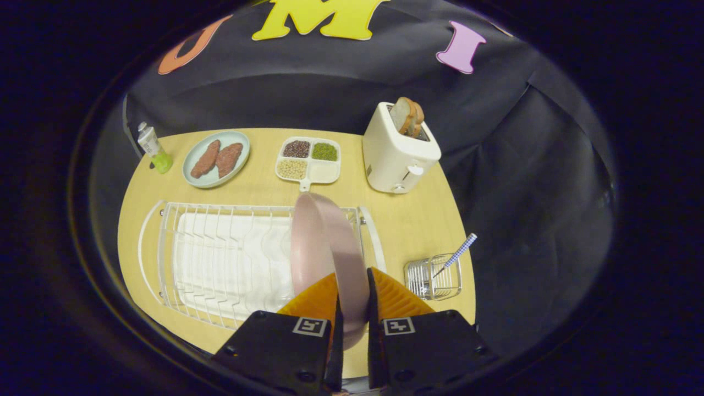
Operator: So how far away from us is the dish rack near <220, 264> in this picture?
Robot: 25.1cm, roughly.
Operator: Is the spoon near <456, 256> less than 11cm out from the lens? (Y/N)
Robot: N
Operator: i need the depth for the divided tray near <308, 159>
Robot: Its depth is about 44.7cm.
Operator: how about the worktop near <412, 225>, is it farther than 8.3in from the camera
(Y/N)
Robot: Y
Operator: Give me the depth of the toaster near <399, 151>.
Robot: Looks like 32.6cm.
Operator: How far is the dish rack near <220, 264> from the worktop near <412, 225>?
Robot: ~45.9cm
